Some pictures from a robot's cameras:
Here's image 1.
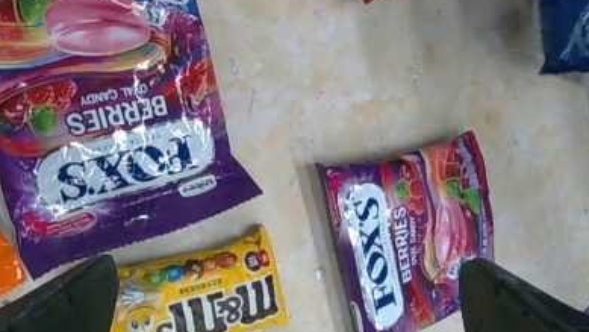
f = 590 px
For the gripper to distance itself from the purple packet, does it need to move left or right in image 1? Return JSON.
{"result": "right"}

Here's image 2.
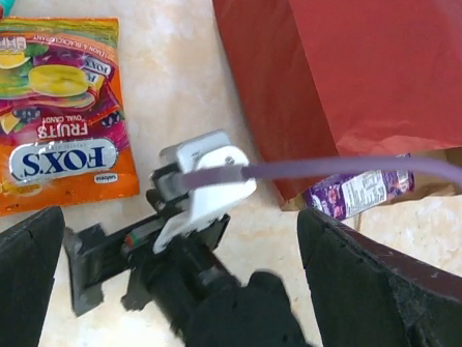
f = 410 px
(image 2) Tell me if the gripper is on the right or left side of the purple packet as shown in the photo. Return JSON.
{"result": "left"}

